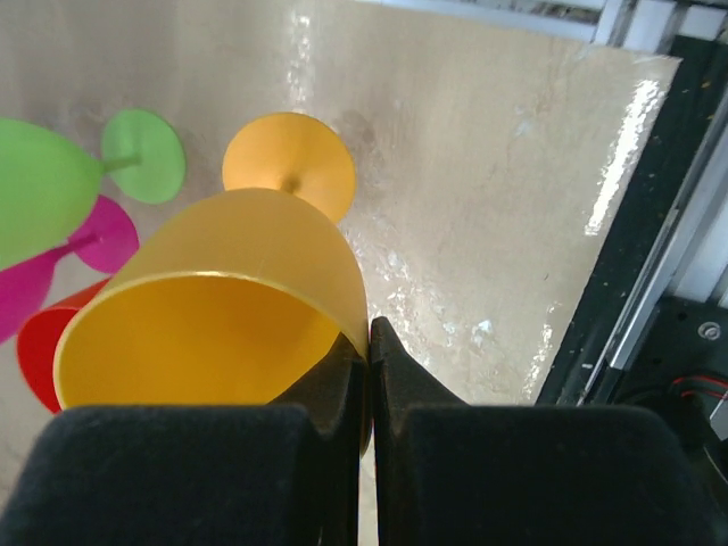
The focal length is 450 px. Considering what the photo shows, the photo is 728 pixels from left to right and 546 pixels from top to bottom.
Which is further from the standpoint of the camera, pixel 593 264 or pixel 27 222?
pixel 593 264

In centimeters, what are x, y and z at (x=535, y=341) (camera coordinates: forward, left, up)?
(35.5, -13.0, -5.0)

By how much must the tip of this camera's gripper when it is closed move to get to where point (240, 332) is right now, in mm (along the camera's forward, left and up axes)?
(21, 49, -5)

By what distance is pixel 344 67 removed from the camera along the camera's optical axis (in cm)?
30.3

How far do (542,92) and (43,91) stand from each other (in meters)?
0.380

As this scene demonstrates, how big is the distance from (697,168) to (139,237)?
43.1 centimetres

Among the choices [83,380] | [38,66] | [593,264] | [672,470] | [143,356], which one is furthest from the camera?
[38,66]

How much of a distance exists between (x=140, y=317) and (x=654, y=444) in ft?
0.458

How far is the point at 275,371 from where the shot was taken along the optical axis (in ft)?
0.549

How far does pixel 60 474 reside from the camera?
3.2 cm

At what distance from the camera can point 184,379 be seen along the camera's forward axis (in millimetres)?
149

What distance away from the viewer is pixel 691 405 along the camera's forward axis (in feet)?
1.085

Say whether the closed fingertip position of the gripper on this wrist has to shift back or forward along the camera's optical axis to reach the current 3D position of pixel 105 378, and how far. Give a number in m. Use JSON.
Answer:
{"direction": "back", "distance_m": 0.026}

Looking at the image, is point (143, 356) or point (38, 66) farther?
point (38, 66)

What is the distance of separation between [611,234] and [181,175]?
331 mm

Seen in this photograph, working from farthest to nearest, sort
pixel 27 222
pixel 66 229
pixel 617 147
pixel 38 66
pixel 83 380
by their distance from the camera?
pixel 38 66 > pixel 617 147 > pixel 66 229 > pixel 27 222 > pixel 83 380

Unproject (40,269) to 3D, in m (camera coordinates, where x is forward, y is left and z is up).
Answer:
(0.308, 0.232, 0.007)

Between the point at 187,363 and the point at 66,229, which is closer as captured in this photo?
the point at 187,363

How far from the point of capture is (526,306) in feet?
1.133

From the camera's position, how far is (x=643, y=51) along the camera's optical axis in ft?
0.876

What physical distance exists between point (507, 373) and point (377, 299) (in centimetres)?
12.6

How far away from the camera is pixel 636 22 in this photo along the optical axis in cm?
27.2

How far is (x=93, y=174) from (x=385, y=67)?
199 millimetres

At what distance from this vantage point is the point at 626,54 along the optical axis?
0.269 m

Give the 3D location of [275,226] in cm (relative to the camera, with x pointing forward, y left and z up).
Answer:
(12.1, 2.6, 1.4)

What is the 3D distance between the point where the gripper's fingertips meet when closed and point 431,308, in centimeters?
21.8

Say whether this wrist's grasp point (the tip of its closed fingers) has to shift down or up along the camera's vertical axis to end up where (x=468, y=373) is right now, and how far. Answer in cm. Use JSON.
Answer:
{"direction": "down", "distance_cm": 6.4}
